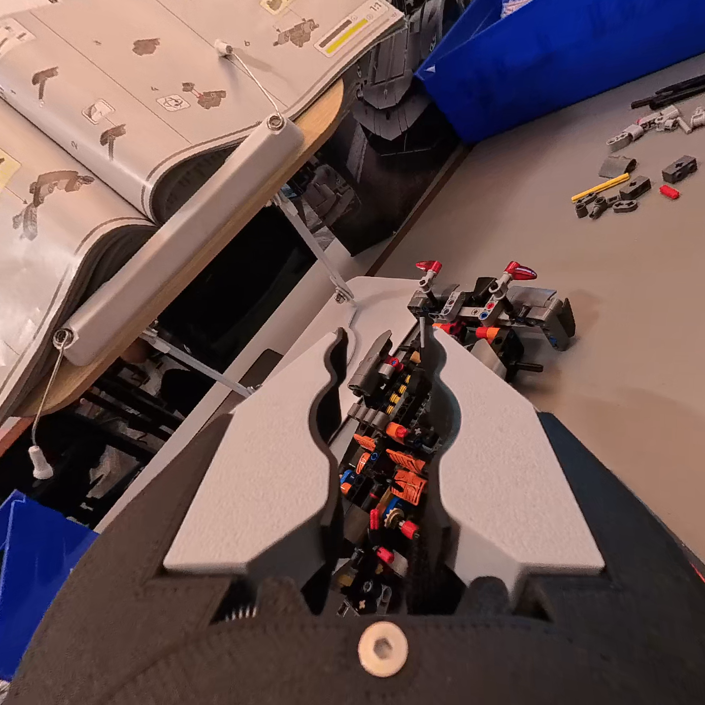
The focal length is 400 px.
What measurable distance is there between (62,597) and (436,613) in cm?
17.1

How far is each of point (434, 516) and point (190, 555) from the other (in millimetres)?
41

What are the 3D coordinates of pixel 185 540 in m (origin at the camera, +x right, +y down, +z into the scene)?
(-0.027, 0.032, 0.067)

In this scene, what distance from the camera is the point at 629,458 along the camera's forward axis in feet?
0.56

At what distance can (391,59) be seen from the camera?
459mm

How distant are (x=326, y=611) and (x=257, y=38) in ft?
1.23

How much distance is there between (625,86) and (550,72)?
0.07 metres

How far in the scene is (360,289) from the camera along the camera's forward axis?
0.45 meters

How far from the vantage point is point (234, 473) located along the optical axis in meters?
0.08

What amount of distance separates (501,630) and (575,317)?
235 mm

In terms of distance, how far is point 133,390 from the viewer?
180.9cm

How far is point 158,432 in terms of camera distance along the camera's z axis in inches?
52.35

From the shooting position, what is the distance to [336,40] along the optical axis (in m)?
0.30

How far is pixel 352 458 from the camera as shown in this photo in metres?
0.27

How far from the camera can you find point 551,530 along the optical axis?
6.3 centimetres

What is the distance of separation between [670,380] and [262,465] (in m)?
0.20

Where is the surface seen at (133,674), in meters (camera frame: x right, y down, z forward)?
(-0.026, 0.039, 0.048)

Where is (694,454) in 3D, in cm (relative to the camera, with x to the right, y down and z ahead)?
(14.6, 4.4, 15.5)
